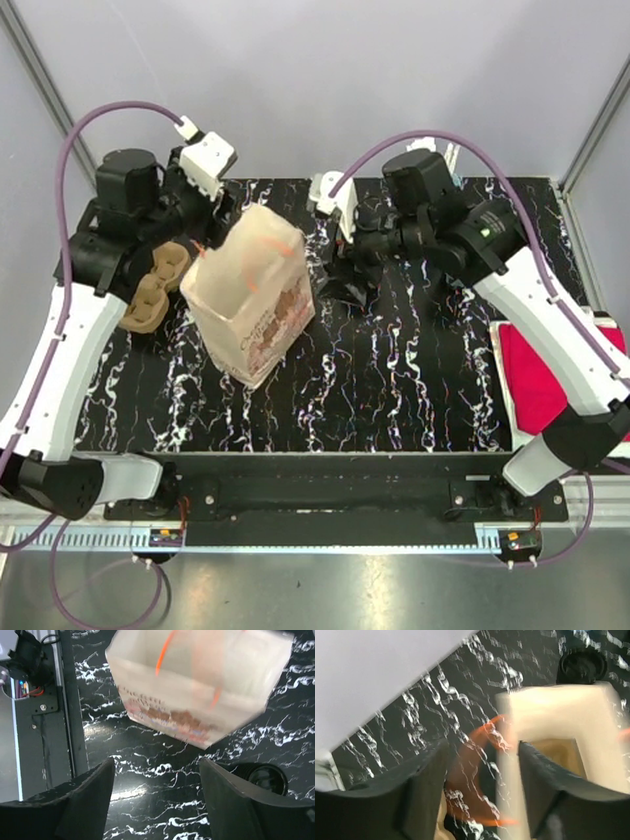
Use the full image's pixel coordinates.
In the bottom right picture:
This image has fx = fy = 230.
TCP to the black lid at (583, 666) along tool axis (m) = 0.303
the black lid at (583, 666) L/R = right
